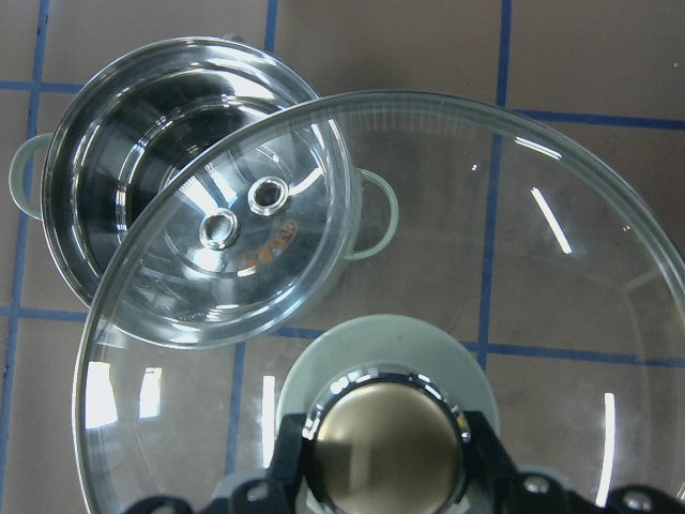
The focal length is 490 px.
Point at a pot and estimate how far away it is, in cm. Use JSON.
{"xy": [174, 95], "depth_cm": 41.8}
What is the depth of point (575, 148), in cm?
19.4
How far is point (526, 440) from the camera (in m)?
0.472
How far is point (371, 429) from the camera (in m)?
0.134
